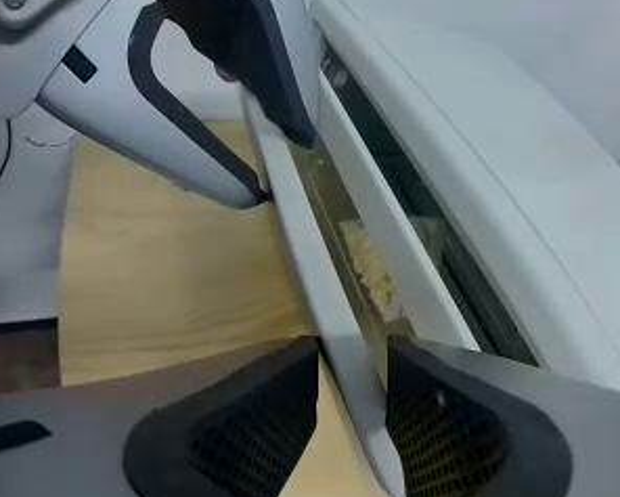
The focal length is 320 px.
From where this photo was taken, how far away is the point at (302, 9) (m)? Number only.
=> 0.107
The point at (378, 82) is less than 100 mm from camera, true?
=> No
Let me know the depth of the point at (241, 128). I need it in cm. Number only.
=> 50.1
